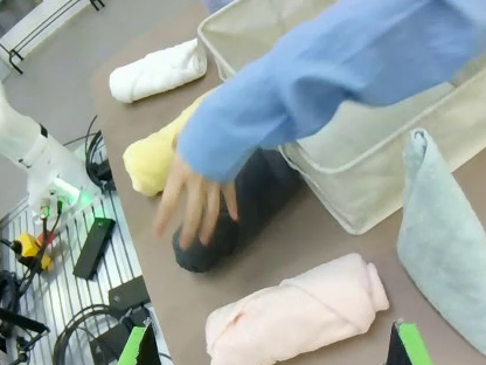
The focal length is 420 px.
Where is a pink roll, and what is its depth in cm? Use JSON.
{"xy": [330, 303], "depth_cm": 44.4}
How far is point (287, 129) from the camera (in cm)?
41.1
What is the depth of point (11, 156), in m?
0.848
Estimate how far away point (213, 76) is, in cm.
82.9
